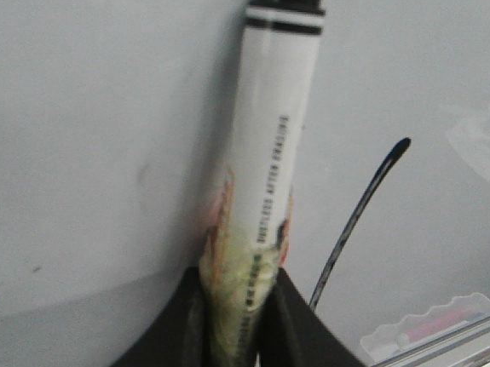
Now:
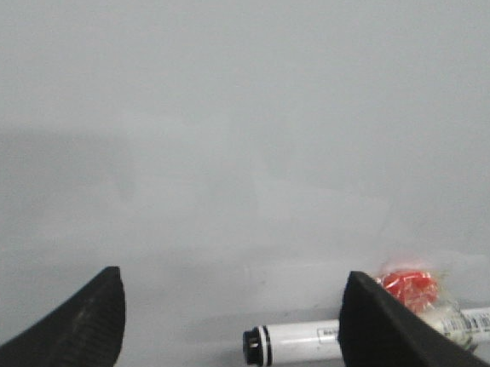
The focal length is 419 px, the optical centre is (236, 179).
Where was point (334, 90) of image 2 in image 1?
out of view
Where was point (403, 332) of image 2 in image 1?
on the gripper
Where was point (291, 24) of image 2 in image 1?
out of view
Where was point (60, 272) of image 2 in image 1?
out of view
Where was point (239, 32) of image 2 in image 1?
out of view
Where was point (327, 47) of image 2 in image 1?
out of view
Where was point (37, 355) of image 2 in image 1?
on the gripper
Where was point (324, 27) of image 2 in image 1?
out of view
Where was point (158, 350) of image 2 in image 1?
out of view
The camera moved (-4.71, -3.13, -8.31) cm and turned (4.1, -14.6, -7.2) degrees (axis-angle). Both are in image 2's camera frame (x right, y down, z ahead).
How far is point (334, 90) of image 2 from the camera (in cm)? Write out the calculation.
In image 1: out of view, so can't triangulate
Depth by eye ≈ 12.6 cm
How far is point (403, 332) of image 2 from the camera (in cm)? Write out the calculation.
In image 1: it moves with the camera, so can't triangulate
Depth by eye ≈ 8.3 cm
